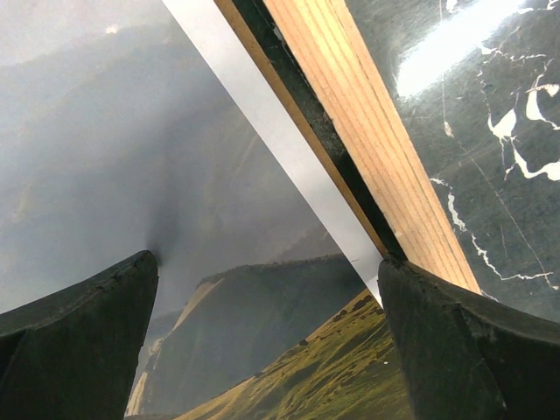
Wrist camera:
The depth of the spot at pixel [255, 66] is 11.4 centimeters.
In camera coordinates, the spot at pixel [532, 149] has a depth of 13.4 centimeters.
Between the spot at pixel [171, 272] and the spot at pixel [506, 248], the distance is 13.6 centimeters.
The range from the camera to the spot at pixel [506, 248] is 15.4 centimeters.
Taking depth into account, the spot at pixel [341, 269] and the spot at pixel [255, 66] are 8.3 centimeters apart.
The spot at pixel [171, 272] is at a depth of 15.1 centimeters.
